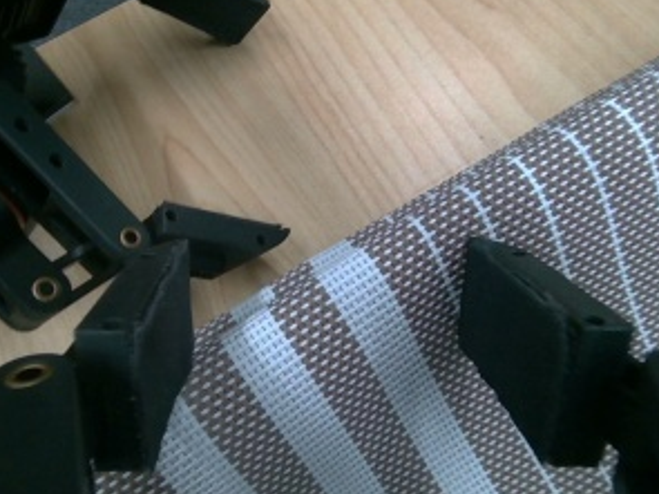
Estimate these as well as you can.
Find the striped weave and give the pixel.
(597,173)
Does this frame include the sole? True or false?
False
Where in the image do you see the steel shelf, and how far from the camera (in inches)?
I can't see the steel shelf here.
